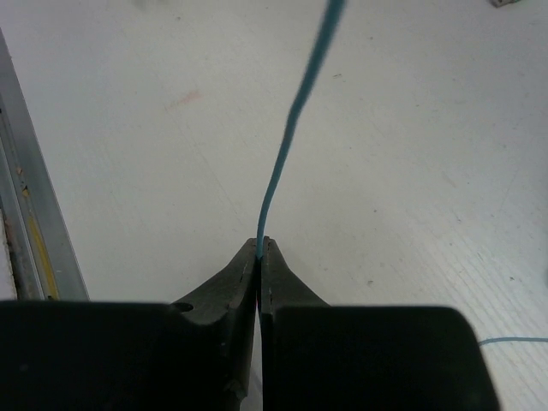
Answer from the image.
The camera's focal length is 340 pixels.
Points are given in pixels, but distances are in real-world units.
Query: how far between the spot at pixel (420, 113) and the spot at pixel (151, 157)
Result: About 7.0 inches
Query: how far between the spot at pixel (340, 218) and the spot at pixel (246, 27)
Result: About 6.9 inches
Query: how far between the spot at pixel (140, 51) and the spot at pixel (205, 211)
Result: About 6.0 inches
